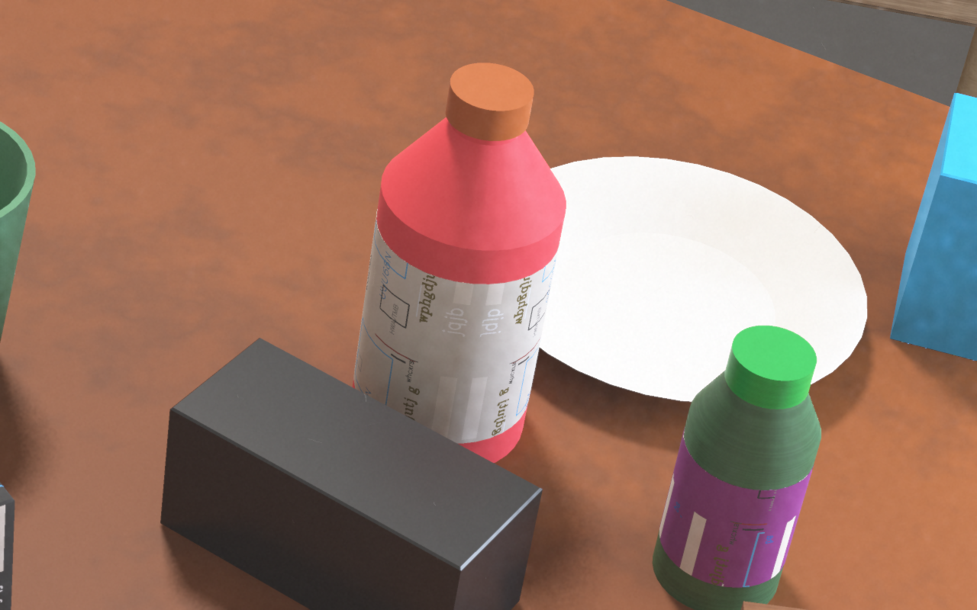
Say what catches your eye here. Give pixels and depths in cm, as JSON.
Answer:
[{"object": "block", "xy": [340, 494], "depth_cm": 88.1}, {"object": "plate", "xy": [689, 274], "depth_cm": 109.4}]

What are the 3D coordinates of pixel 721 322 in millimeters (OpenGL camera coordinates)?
(97, -7, -1072)

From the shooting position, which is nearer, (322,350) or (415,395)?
(415,395)

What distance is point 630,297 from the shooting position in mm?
1076

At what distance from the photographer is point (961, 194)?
103.5cm

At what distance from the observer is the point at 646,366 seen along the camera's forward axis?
104.1 cm

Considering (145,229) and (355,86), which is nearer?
(145,229)

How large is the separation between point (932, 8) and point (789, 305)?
651 millimetres

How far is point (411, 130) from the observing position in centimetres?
115.6

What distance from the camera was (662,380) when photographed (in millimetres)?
1024

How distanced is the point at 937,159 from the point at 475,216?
0.252m

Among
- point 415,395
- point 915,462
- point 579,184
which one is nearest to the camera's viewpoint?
point 415,395

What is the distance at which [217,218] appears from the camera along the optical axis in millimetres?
1086

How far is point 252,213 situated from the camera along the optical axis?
1091 mm

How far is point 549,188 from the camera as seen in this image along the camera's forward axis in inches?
36.72

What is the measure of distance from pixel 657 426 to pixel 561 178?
143 millimetres

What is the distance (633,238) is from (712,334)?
6.7cm

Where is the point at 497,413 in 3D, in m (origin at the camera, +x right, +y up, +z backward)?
(0.003, -0.041, -0.971)
